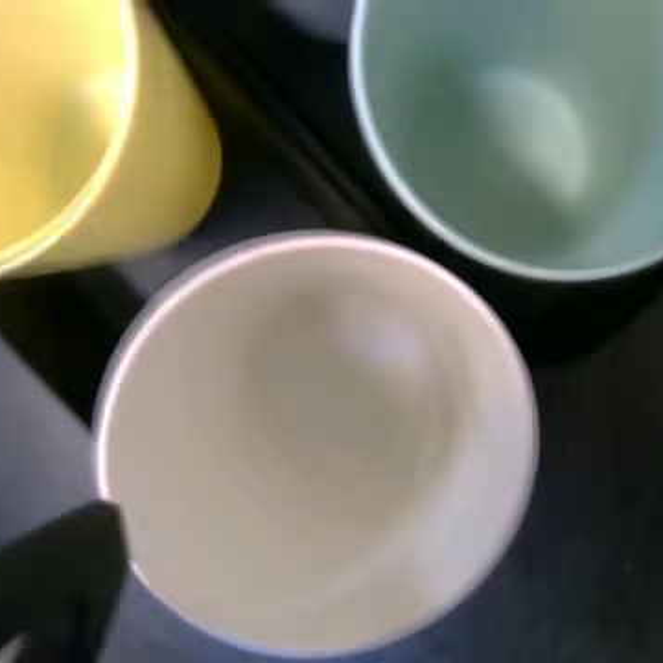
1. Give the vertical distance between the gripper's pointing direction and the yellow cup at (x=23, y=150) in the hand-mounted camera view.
1.7 inches up.
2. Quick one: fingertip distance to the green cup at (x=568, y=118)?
5.4 inches.
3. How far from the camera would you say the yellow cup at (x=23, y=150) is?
6.4 inches.
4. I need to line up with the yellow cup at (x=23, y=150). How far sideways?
4.3 inches left.
